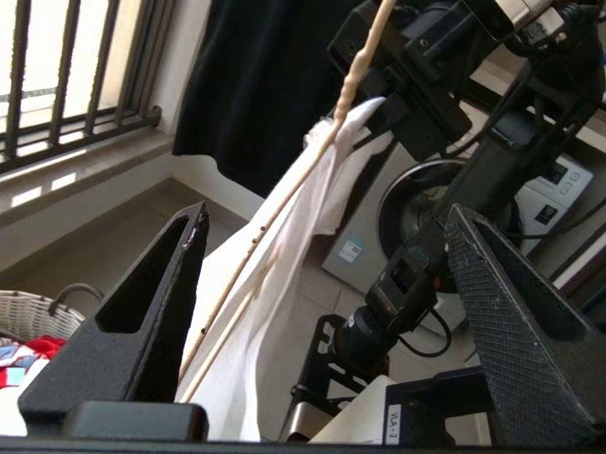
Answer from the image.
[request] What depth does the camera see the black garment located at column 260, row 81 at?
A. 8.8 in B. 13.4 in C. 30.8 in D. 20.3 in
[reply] C.
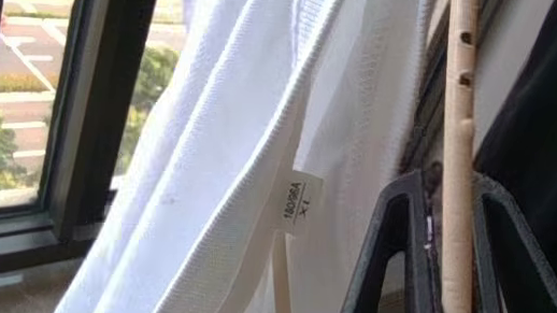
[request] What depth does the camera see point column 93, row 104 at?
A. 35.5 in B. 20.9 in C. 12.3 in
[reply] A.
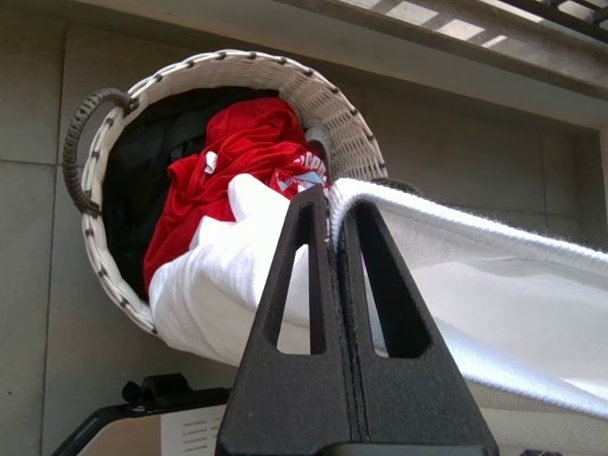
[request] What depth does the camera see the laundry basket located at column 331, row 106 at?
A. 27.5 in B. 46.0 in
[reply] A.
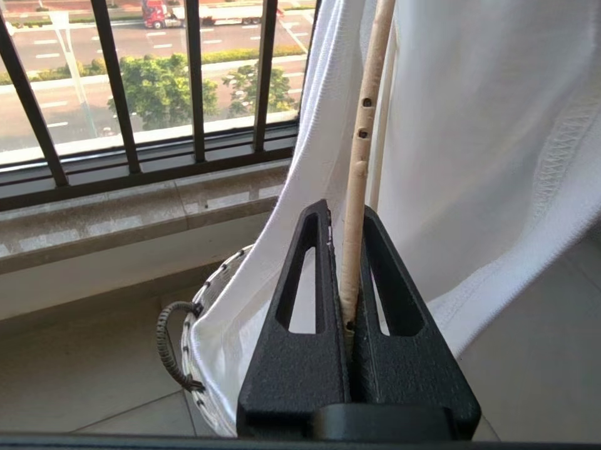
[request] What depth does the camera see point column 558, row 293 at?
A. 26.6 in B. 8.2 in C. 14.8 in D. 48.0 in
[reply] D.
